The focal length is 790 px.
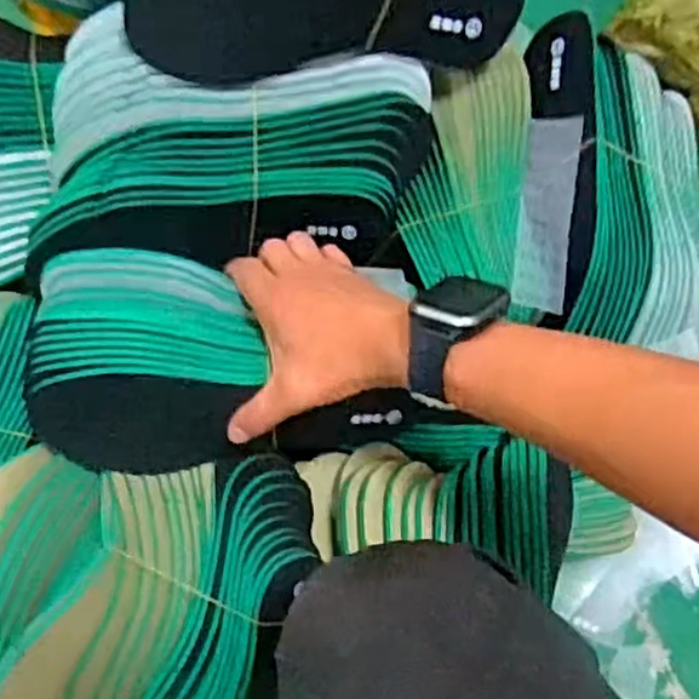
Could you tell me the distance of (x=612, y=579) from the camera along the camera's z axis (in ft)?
2.185

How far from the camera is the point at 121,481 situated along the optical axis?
1.659 feet

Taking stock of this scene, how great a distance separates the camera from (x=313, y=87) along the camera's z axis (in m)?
0.596

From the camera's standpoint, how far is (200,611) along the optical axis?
1.618 ft

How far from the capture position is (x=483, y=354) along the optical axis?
0.402 metres

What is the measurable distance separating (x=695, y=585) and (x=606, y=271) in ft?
0.938

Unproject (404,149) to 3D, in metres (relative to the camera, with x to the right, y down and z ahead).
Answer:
(0.033, -0.135, 0.619)

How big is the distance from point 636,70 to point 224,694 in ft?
1.951

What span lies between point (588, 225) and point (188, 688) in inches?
18.00

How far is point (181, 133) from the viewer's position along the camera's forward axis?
1.884 feet

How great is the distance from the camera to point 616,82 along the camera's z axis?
0.717 meters

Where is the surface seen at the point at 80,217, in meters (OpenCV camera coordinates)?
(-0.185, -0.084, 0.544)

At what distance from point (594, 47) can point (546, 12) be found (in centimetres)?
7.6

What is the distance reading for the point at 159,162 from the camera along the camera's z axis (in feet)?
1.867

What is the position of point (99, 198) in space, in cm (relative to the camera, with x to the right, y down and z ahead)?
(-17.3, -9.7, 54.9)

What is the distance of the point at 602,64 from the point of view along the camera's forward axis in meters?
0.712
